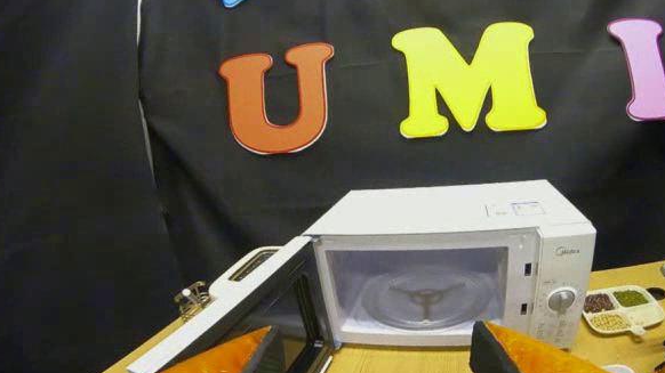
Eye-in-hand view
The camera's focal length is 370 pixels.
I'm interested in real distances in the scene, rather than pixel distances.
### From the point at (89, 281), how far is the point at (312, 332)? Tell me briefly.
Around 65.5cm.

### If you measured from the camera, would the point at (278, 126) or the point at (656, 288) be closer? Tell me briefly.
Closer: the point at (656, 288)

### Report the point-to-point distance between the point at (109, 252) and the point at (391, 217). Tell me briefly.
Approximately 74.8cm.

### Out of the point at (109, 252) and the point at (354, 220), which one is the farther away? Tell me briefly.
The point at (109, 252) is farther.

### between the point at (391, 217) and the point at (89, 281) which is further from camera
Tell me briefly.
I'd go with the point at (89, 281).

